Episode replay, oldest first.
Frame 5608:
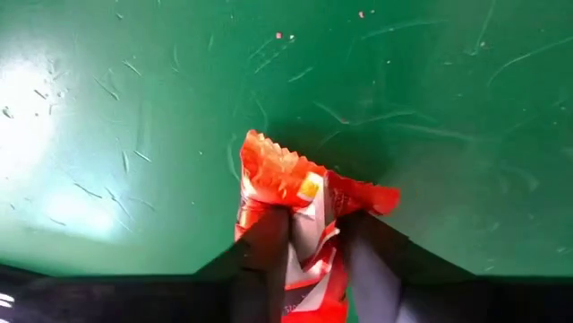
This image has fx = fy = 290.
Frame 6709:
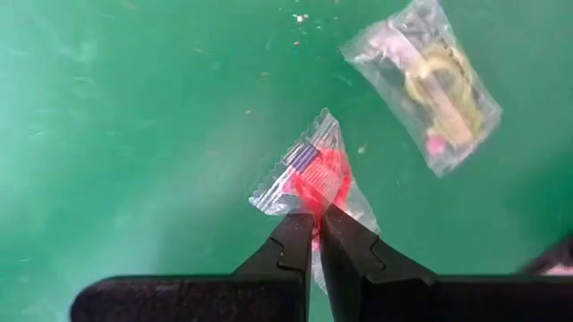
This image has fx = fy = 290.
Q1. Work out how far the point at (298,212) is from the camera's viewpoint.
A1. 9.5 cm

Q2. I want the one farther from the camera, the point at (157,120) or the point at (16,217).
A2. the point at (16,217)

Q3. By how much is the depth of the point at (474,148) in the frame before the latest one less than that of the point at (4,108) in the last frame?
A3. 5.4 cm

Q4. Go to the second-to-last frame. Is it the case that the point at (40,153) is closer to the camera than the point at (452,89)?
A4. no

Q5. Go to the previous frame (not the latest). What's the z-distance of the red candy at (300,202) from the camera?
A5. 8.9 cm

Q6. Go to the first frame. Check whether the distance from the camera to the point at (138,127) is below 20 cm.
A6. yes

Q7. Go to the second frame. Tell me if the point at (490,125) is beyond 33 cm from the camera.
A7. no

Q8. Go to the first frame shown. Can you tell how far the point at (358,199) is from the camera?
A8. 8.9 cm

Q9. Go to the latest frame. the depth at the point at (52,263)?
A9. 18.6 cm

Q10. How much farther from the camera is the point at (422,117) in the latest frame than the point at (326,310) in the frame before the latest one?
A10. 3.4 cm

